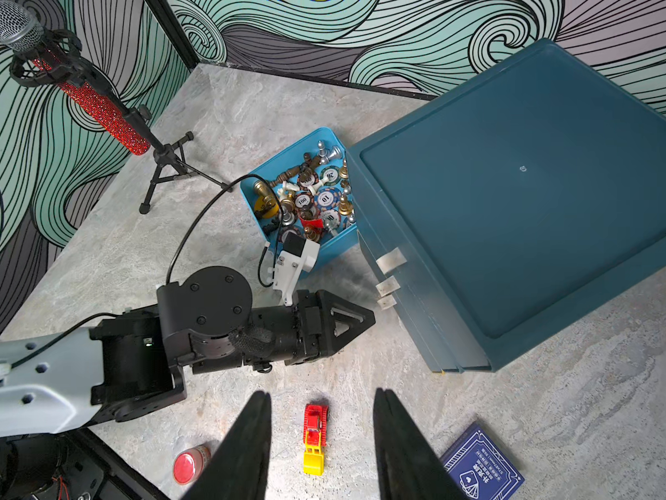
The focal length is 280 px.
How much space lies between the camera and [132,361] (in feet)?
0.762

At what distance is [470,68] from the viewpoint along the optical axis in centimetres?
50.9

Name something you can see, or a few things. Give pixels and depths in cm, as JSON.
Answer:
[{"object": "dark teal drawer", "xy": [517, 195], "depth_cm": 20.9}]

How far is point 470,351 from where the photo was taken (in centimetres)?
19.3

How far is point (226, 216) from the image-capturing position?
499 millimetres

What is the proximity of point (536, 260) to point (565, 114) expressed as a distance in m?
0.121

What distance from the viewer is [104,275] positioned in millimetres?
492

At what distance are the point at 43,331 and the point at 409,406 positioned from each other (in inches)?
24.60

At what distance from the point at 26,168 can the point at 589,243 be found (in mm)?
808

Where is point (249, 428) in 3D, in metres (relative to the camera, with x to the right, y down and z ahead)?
(-0.023, 0.045, 0.075)

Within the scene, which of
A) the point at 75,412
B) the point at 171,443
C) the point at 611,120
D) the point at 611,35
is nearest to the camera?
the point at 75,412

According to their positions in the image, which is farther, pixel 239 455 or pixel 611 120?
pixel 611 120

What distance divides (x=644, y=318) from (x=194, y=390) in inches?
23.39

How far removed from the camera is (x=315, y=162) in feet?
1.637

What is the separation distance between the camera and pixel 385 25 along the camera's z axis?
19.48 inches

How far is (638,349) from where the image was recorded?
356 mm

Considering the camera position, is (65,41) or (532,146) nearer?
(532,146)

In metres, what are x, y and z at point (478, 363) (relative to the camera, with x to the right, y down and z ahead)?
(0.094, 0.069, 0.190)
